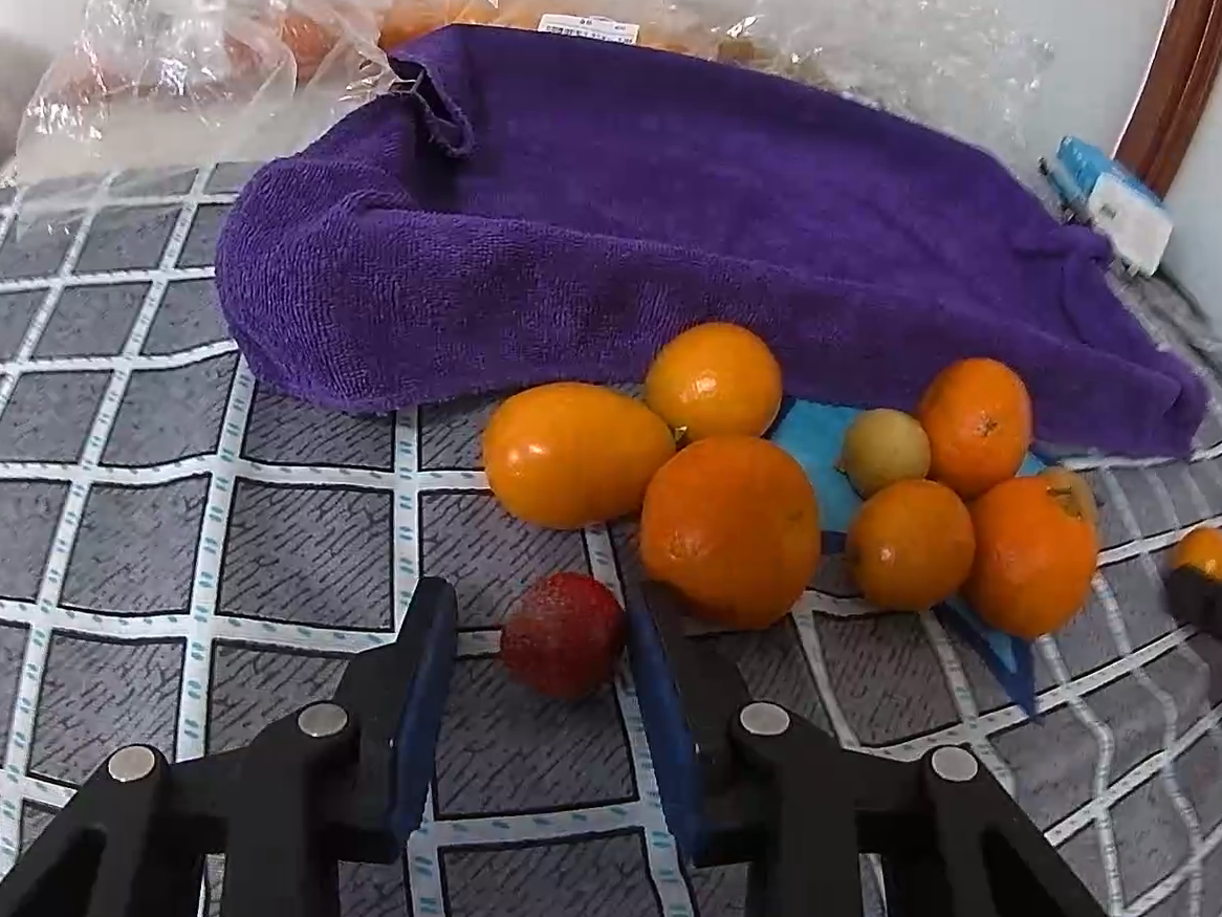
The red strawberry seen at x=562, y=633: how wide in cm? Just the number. 2.1
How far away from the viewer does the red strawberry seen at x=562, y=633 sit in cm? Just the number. 10.6
